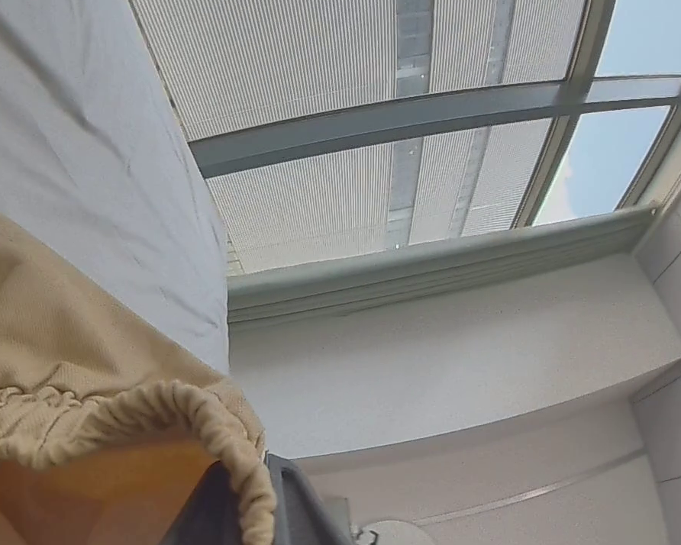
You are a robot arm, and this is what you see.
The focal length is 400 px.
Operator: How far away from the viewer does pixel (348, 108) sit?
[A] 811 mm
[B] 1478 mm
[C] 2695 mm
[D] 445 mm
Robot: [B] 1478 mm
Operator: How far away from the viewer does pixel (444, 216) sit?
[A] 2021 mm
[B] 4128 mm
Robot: [A] 2021 mm
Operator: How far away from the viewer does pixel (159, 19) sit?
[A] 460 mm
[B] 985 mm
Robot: [B] 985 mm
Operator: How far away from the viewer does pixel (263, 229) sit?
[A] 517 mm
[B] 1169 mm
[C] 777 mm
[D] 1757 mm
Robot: [D] 1757 mm
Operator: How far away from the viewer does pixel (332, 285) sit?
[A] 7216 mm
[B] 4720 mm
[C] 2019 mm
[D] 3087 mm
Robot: [C] 2019 mm
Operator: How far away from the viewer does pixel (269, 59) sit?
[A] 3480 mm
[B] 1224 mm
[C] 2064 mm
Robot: [B] 1224 mm
